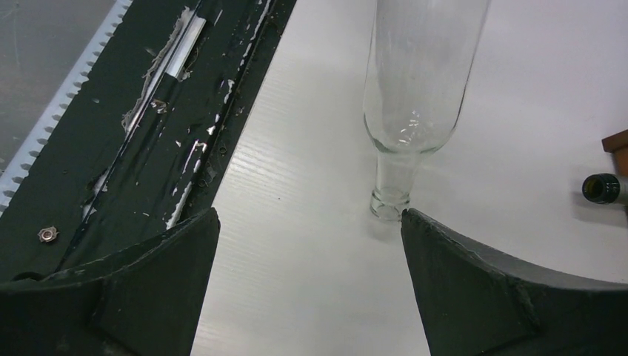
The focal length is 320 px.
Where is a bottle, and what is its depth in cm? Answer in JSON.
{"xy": [605, 185], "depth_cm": 28.8}
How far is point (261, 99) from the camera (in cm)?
29.2
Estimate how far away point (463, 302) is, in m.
0.089
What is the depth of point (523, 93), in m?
0.351
